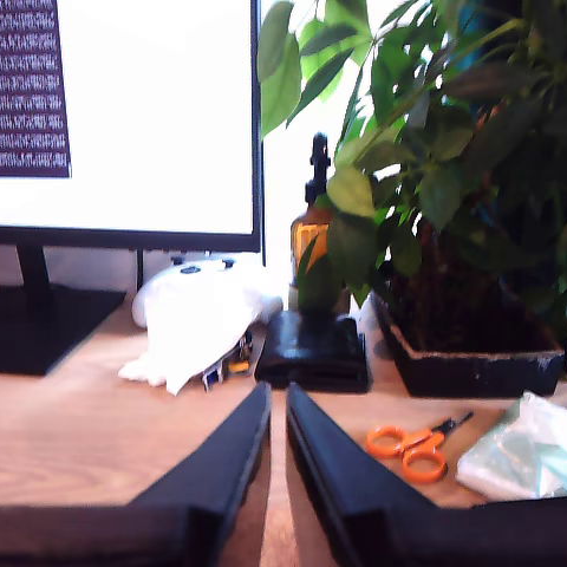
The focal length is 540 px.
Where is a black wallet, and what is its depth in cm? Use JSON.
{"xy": [314, 351], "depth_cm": 45.5}
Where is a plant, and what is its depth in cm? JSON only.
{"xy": [488, 150], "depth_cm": 34.8}
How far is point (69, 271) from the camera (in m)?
0.66
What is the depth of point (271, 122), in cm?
44.3
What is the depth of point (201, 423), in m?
0.41
